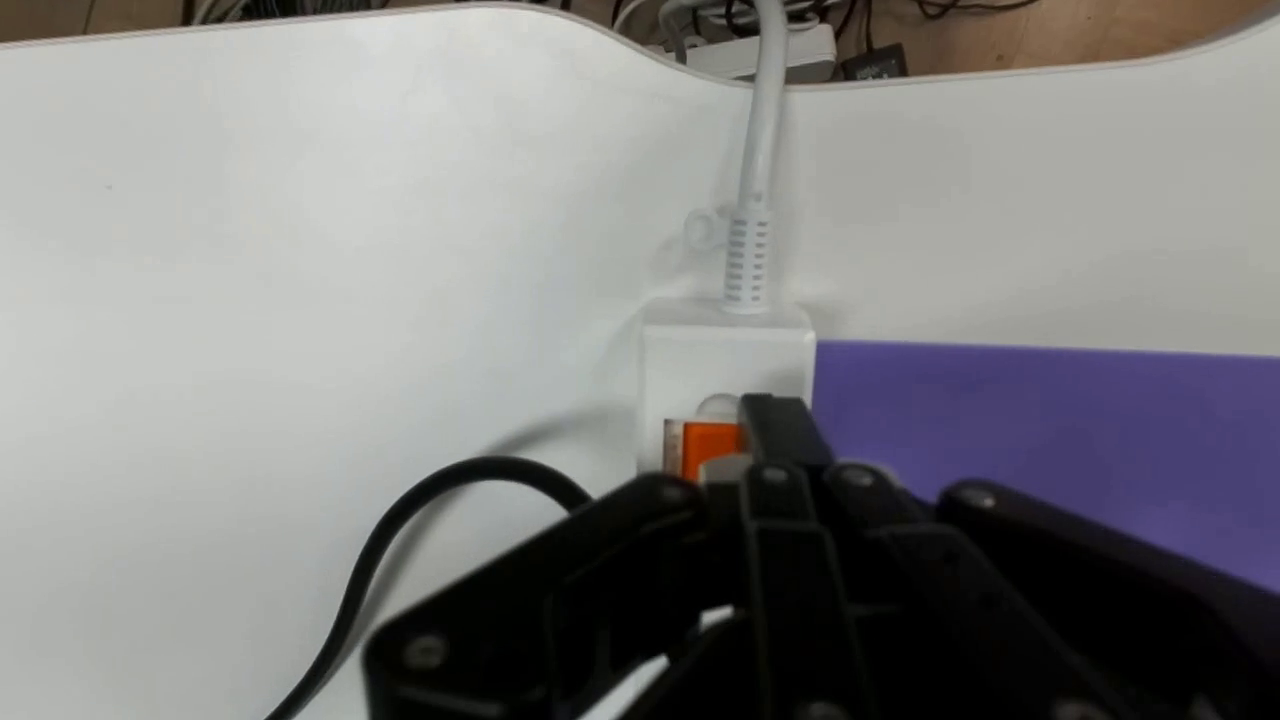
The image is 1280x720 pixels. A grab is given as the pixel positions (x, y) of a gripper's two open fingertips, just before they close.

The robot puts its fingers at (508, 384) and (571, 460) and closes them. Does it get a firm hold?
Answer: No

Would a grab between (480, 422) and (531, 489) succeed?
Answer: No

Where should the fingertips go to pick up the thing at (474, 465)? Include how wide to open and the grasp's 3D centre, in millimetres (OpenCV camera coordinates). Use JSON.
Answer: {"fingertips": [[382, 466], [440, 540]], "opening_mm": 33, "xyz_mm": [-80, 49, 255]}

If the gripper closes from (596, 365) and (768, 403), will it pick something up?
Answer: Yes

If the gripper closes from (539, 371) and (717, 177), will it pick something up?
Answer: No

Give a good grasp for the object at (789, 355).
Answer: [[622, 321], [825, 333]]

